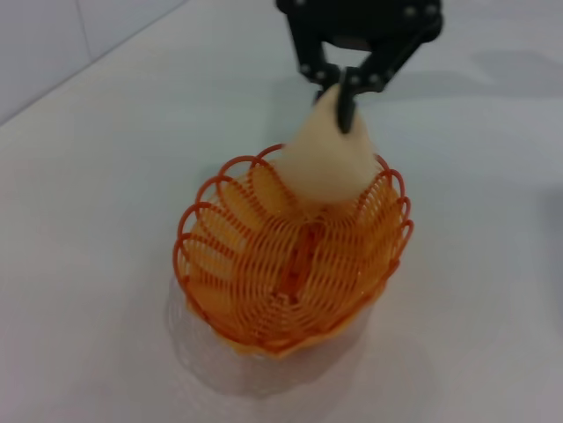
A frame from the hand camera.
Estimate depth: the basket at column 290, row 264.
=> 33.4 centimetres.
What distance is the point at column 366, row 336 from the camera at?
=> 30.6 centimetres.
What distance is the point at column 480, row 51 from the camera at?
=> 63.3 centimetres.
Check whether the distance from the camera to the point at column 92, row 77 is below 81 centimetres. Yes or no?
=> Yes.
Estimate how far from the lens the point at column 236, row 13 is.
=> 77.7 centimetres.
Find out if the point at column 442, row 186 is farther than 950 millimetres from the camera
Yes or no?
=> No.
